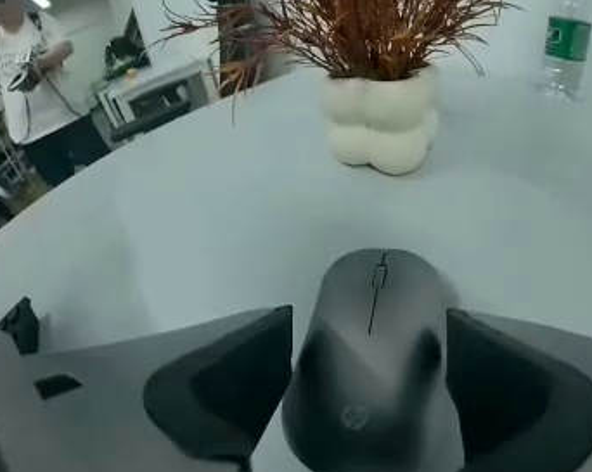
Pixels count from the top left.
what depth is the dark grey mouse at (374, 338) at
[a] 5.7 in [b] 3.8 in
b
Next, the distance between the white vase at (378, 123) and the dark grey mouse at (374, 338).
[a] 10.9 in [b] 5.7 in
b
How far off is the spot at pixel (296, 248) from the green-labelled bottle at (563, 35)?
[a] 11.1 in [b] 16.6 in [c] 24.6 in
b
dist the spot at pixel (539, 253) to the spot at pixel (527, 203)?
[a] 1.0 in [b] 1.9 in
b
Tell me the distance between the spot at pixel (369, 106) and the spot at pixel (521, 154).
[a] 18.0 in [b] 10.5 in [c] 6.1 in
c
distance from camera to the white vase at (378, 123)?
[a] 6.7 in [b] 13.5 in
a
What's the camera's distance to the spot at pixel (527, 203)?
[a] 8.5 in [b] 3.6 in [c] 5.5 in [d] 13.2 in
c
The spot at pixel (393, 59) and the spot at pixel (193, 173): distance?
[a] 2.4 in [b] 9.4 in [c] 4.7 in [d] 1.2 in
b
